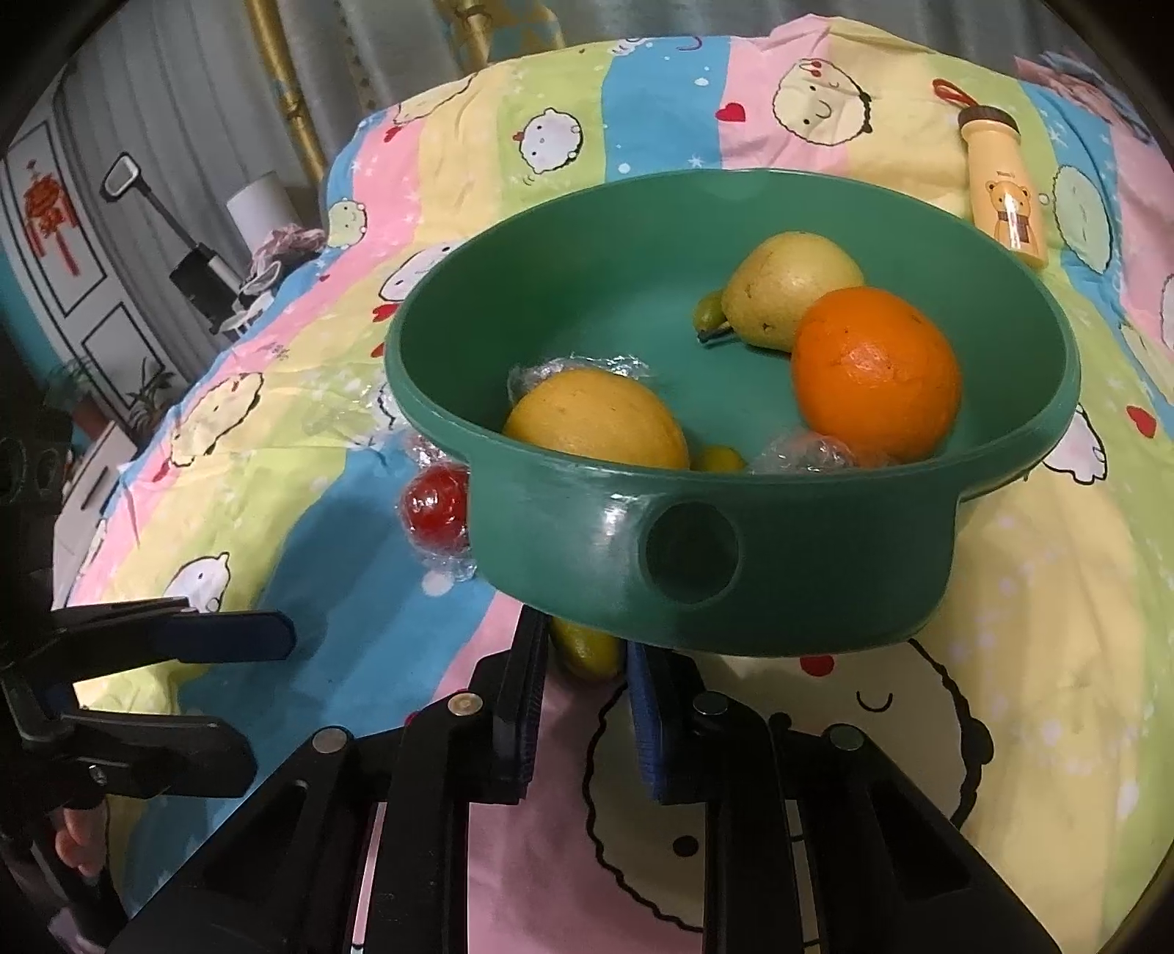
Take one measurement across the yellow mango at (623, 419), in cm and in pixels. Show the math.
True size ≈ 4.6 cm
Edges: (520, 399), (682, 431)
Apparent size = √((682 - 520)² + (431 - 399)²) = 165 px
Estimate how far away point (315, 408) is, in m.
0.26
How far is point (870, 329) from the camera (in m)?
0.11
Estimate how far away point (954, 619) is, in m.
0.09
